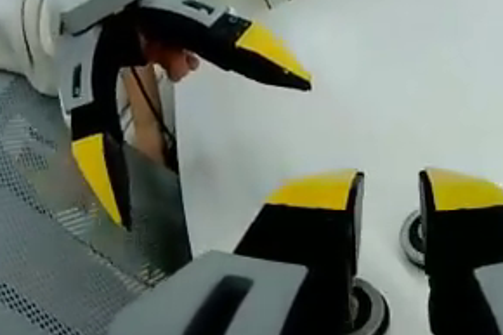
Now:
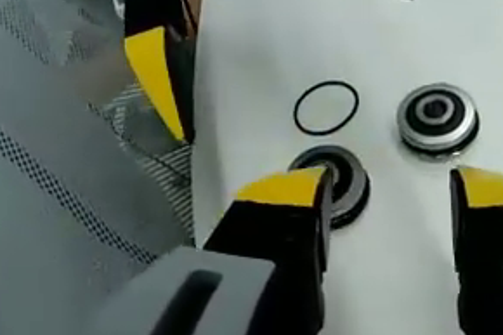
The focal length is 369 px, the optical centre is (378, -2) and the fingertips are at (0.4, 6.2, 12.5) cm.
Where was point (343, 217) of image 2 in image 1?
out of view
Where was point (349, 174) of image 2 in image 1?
[368, 304]
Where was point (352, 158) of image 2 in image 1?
[370, 288]
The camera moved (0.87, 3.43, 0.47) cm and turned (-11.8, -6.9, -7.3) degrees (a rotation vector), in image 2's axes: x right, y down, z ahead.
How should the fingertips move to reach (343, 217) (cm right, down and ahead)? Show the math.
In image 1: out of view, so can't triangulate
Depth ≈ 15.1 cm
Right of the camera ≈ -1.6 cm
Down from the camera ≈ 10.2 cm
From the fingertips = (right, down, depth) − fingertips = (-1.6, 10.2, 15.1) − (0.4, 6.2, 12.5) = (-2.0, 4.0, 2.6) cm
Would closing now pinch that exact spot? no
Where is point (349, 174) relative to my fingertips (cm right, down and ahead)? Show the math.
In image 1: (368, 304)
Lens distortion: too large to triangulate
Depth ≈ 16.3 cm
Right of the camera ≈ -1.4 cm
Down from the camera ≈ 8.4 cm
From the fingertips = (right, down, depth) − fingertips = (-1.4, 8.4, 16.3) − (0.4, 6.2, 12.5) = (-1.8, 2.2, 3.8) cm
Would closing now pinch that exact spot? no
